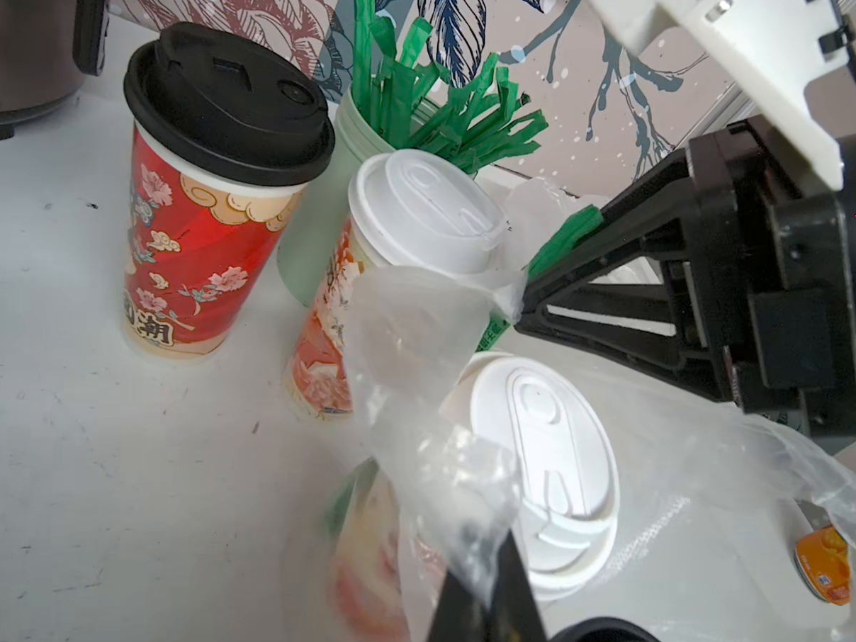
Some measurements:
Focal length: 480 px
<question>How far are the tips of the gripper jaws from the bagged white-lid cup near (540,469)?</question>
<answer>I'd put it at 7.0 cm.</answer>
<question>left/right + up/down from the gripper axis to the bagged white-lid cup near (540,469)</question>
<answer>Go 2.0 cm to the right and 4.0 cm down.</answer>
